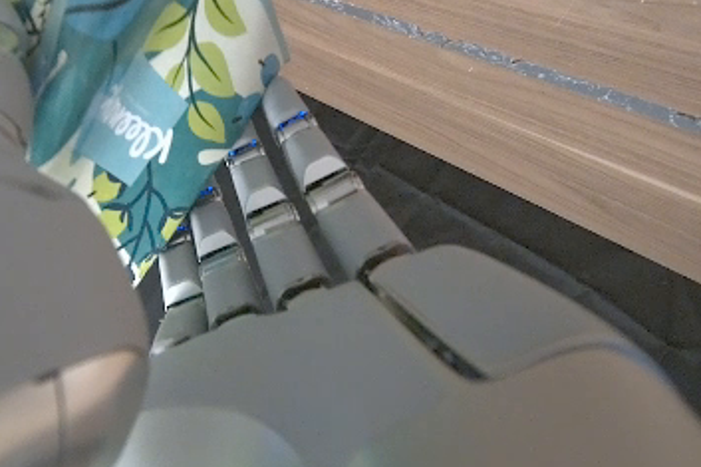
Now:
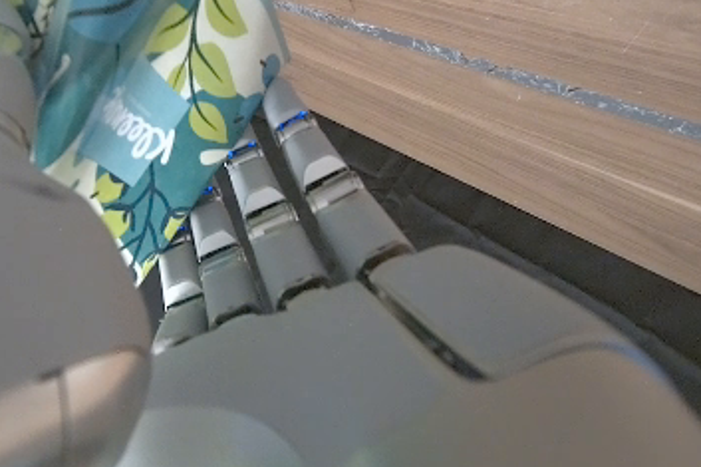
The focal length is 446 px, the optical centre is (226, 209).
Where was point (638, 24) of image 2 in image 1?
[566, 1]
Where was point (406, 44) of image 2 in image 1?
[368, 18]
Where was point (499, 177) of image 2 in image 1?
[457, 146]
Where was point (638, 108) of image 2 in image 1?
[571, 78]
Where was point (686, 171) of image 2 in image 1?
[613, 136]
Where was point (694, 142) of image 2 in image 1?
[618, 109]
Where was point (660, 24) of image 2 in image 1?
[584, 1]
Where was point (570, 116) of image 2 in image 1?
[515, 86]
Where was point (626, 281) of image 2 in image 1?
[568, 240]
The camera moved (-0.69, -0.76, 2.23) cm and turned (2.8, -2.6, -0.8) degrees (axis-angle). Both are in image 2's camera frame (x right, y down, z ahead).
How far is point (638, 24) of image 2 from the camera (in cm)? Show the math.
In image 1: (566, 1)
Lens distortion: small, but non-square pixels can throw off triangulation
Depth by eye: about 26.3 cm
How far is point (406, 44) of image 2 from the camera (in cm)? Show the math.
In image 1: (368, 18)
Lens distortion: small, but non-square pixels can throw off triangulation
Depth by eye: about 43.1 cm
